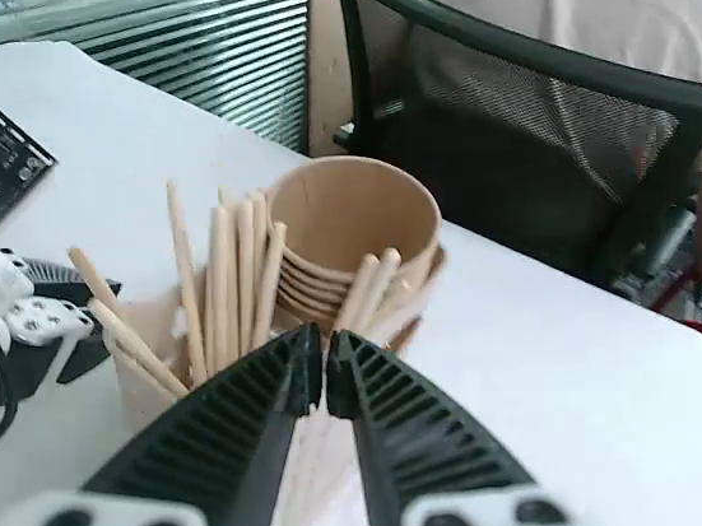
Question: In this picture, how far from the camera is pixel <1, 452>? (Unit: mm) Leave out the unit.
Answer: 339

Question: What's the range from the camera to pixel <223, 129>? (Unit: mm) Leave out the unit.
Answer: 631

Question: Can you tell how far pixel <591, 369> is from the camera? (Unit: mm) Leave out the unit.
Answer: 447

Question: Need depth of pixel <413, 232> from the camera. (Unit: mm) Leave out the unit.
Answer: 267

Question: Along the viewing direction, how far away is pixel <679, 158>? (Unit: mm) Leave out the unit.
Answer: 610

